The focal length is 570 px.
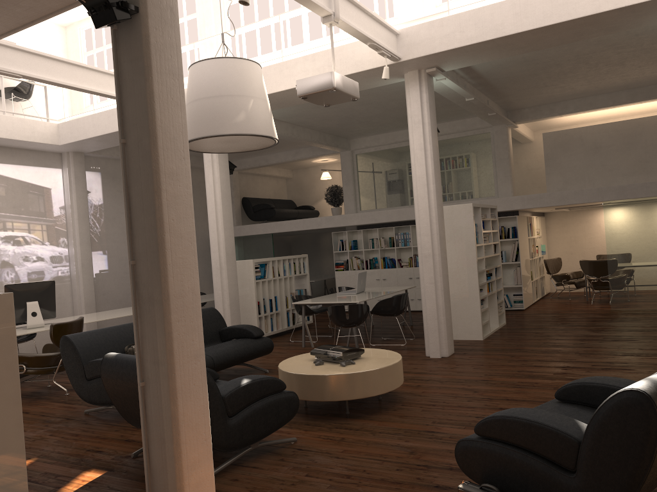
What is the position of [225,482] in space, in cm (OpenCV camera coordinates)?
(-94, 215, 518)

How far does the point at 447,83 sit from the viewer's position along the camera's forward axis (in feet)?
34.7

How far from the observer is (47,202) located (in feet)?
46.7

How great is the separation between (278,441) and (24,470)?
2471 mm

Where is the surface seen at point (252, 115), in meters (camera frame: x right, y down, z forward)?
(-1.03, -1.77, 7.71)

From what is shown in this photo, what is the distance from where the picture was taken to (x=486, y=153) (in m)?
15.8

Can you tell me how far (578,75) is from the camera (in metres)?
12.2

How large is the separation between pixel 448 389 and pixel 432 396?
1.29 feet

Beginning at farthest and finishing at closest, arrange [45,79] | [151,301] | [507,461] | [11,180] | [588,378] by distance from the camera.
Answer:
1. [11,180]
2. [45,79]
3. [588,378]
4. [151,301]
5. [507,461]

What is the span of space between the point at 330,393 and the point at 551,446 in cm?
334

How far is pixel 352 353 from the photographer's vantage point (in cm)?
733

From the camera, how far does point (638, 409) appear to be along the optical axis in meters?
3.20

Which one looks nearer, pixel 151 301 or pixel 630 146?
pixel 151 301

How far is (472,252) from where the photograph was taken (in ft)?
36.7

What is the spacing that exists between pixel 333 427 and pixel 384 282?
411 inches

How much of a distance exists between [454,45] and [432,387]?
5.17m

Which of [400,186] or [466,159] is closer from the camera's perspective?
[466,159]

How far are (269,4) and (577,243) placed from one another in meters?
12.2

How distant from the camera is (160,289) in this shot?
170 inches

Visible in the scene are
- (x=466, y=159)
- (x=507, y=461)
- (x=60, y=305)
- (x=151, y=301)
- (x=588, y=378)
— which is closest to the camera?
(x=507, y=461)

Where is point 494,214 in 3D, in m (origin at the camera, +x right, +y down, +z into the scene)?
(3.69, -0.69, 12.67)

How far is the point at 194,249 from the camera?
4594 mm
